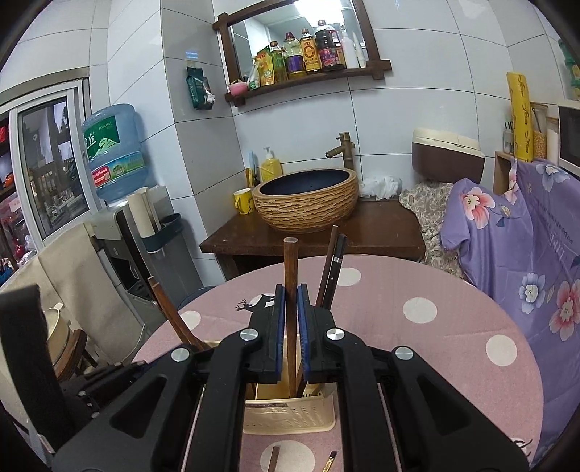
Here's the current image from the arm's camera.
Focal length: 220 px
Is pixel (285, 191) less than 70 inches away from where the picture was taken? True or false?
true
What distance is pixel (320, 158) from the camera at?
38.4 inches
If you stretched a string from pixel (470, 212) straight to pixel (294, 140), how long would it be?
31.2 inches
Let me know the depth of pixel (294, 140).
38.2 inches
